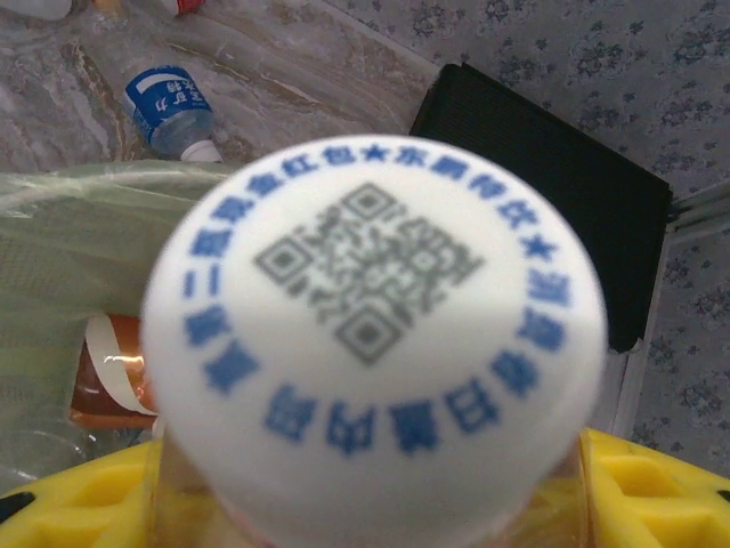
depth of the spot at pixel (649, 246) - 472 mm.
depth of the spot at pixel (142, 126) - 374 mm.
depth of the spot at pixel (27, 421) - 229 mm.
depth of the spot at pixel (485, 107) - 447 mm.
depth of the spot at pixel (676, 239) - 594 mm.
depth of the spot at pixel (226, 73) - 451 mm.
